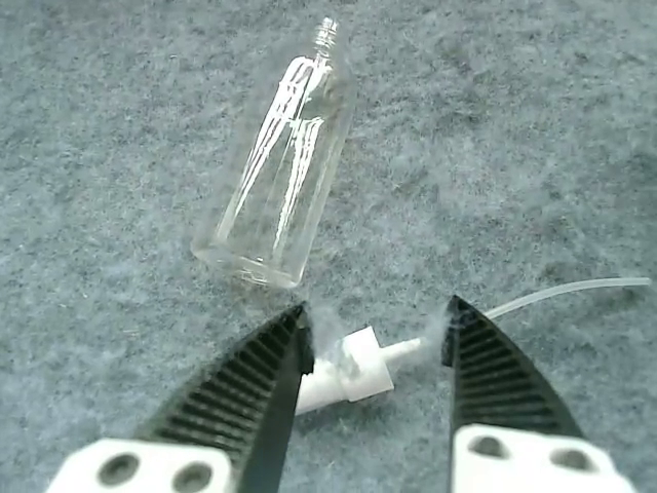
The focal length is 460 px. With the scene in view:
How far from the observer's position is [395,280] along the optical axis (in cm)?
18.6

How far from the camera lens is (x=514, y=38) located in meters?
0.217

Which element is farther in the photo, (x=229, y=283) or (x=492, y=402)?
(x=229, y=283)

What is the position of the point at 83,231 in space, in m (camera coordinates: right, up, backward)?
(-0.106, 0.007, -0.201)

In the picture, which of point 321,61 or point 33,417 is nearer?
point 33,417

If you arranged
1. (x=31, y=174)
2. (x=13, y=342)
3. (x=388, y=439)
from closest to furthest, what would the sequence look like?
(x=388, y=439), (x=13, y=342), (x=31, y=174)

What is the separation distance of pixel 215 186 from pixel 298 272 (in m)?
0.055

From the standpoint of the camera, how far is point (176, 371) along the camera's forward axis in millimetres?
180

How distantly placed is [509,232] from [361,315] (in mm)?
69

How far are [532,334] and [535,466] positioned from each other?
0.377 ft

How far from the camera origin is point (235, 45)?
22.6 centimetres

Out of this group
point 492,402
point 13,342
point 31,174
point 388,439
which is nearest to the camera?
point 492,402

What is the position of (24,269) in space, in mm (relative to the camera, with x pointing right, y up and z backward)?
(-130, -10, -198)

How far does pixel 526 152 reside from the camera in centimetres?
19.9

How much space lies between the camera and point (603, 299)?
0.179 metres

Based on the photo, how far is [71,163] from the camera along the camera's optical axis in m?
0.212

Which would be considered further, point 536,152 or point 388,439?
point 536,152

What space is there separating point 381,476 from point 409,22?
0.655 ft

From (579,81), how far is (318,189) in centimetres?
12.6

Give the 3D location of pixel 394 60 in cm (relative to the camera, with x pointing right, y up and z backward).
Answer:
(3.1, 8.8, -21.8)

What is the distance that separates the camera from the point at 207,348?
0.182m

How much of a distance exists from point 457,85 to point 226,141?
0.354 feet

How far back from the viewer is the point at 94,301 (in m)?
0.191
